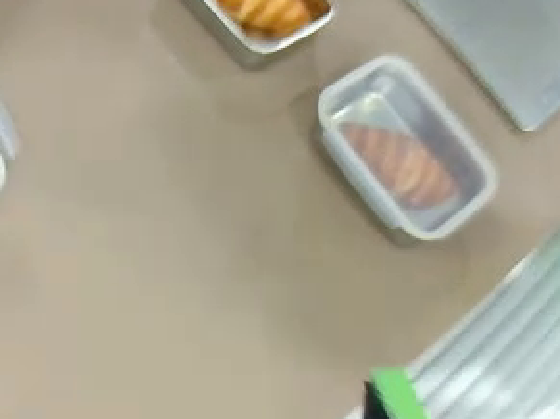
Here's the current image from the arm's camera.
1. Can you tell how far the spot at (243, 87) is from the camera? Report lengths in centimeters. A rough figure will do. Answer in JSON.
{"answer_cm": 76}
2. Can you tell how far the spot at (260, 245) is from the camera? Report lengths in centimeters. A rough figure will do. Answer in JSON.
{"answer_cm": 70}
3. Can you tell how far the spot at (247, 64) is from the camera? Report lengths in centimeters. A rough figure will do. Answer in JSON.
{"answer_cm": 76}
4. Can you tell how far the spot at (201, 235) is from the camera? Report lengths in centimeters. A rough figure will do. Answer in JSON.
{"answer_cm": 69}
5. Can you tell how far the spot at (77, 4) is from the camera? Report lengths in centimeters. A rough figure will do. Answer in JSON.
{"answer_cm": 74}
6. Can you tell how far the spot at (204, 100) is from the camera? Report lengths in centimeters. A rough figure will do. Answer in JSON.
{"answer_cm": 74}
